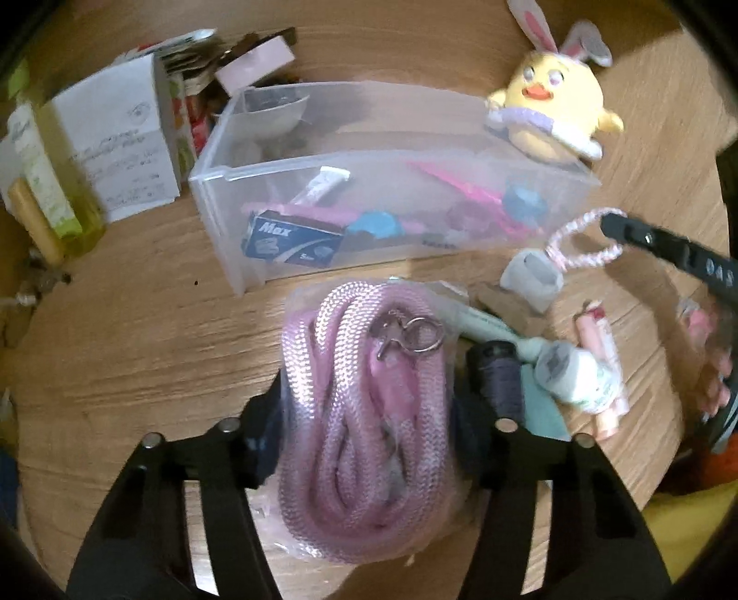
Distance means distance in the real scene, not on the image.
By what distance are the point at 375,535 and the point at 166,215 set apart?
25.4 centimetres

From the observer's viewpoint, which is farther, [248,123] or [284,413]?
[248,123]

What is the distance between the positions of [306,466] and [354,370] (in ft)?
0.129

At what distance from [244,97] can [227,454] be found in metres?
0.246

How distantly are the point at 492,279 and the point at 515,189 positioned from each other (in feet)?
0.200

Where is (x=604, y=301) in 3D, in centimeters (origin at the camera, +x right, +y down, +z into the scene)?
(19.9, 0.2, 17.7)

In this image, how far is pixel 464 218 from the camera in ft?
0.505

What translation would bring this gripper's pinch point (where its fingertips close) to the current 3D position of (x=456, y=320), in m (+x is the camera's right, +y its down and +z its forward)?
(0.043, -0.025, 0.003)

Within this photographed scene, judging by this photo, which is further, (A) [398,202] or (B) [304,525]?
(A) [398,202]

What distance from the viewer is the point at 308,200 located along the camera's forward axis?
11.4cm

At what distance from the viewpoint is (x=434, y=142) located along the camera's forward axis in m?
0.264

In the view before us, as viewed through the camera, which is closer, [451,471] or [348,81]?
[451,471]

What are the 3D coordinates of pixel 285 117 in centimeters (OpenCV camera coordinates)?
(-7.3, -16.0, 20.6)

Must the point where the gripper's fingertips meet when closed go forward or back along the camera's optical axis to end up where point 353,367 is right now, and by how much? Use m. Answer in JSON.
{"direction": "back", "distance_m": 0.028}

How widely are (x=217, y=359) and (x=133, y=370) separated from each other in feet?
0.187

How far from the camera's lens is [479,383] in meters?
0.110

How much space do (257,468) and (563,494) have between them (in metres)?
0.084

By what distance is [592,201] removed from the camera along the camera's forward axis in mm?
283

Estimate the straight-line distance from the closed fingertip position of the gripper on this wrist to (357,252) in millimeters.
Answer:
67

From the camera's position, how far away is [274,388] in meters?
0.096

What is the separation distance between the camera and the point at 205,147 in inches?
3.89

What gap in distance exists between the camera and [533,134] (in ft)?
0.644

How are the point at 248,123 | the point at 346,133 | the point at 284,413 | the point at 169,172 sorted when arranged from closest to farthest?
the point at 284,413 < the point at 169,172 < the point at 248,123 < the point at 346,133

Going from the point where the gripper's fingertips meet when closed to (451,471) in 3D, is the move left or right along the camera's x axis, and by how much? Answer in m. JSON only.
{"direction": "right", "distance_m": 0.030}

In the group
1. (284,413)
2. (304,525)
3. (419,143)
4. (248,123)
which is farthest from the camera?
(419,143)

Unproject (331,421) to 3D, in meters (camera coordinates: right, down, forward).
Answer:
(-0.013, 0.044, 0.094)

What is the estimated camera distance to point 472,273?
17.6 cm
